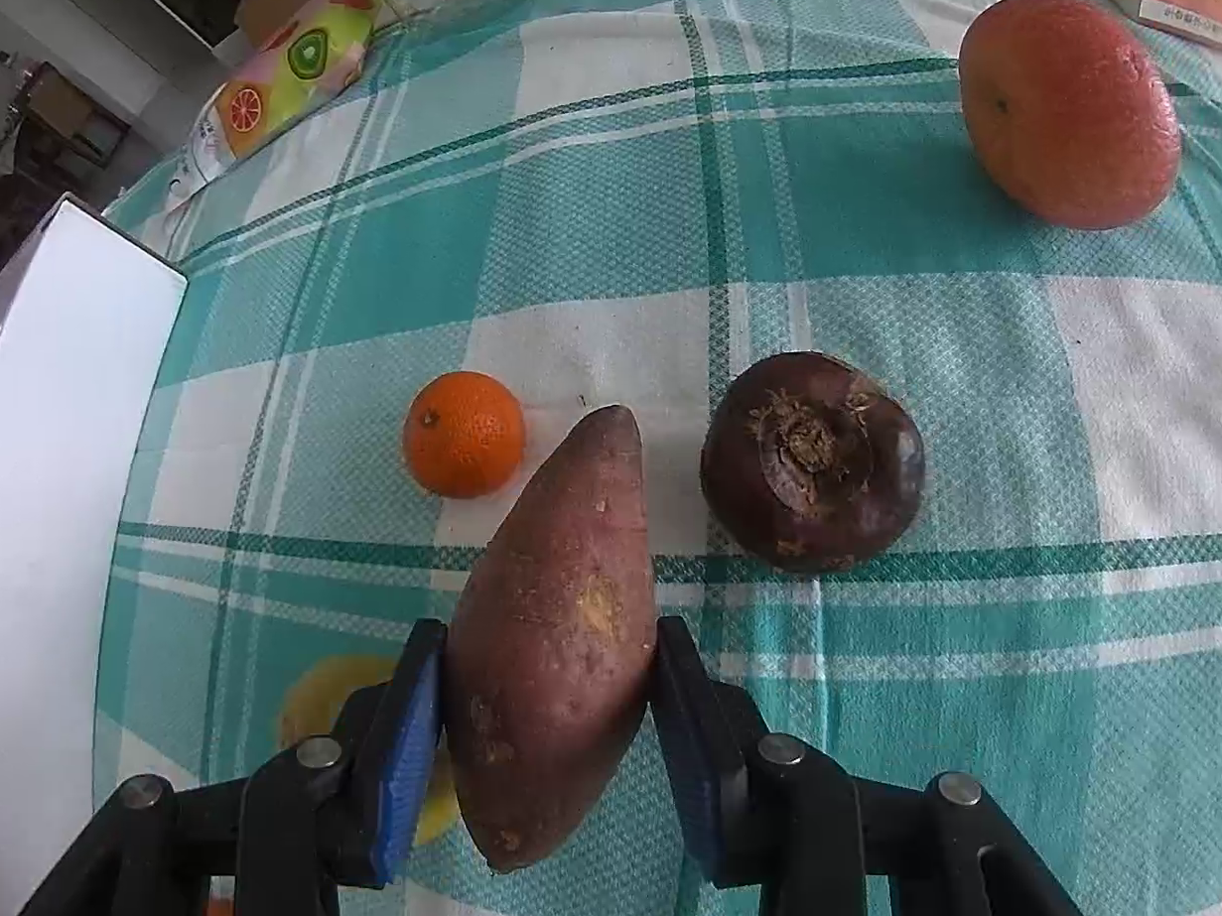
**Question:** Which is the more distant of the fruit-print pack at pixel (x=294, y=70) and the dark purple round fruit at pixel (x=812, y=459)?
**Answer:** fruit-print pack

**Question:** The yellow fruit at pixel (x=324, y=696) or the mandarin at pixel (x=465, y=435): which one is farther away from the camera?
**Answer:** mandarin

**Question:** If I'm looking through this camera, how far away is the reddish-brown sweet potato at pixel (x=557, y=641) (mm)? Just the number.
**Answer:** 95

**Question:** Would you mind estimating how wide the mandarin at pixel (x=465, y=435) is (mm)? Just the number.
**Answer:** 34

